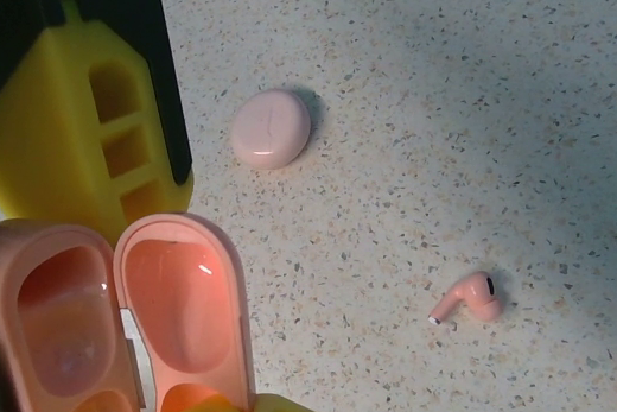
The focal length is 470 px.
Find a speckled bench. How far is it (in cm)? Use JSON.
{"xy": [431, 101], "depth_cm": 24.9}
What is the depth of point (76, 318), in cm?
8.0
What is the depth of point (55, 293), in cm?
7.7
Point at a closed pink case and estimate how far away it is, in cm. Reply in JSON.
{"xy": [272, 128], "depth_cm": 26.7}
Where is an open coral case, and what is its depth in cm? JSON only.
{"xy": [27, 302], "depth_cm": 7.4}
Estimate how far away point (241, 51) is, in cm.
31.9
